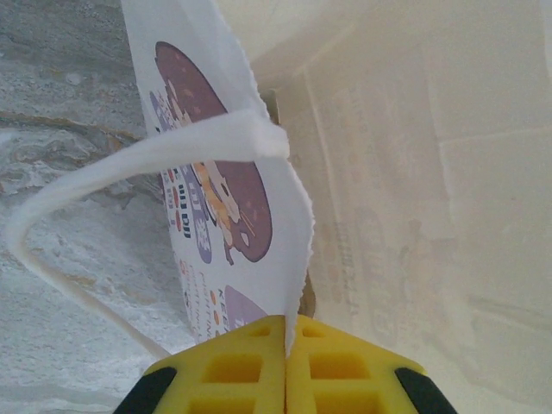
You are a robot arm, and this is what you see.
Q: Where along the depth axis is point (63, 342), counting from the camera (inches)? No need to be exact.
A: The camera is 11 in from point (63, 342).
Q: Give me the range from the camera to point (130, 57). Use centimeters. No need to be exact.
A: Around 30 cm.
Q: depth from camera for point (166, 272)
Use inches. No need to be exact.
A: I'd say 12 in.
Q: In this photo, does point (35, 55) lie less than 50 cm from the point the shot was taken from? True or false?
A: true
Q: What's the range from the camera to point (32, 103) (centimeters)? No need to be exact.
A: 27 cm from the camera.
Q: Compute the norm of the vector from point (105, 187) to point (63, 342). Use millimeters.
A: approx 136 mm
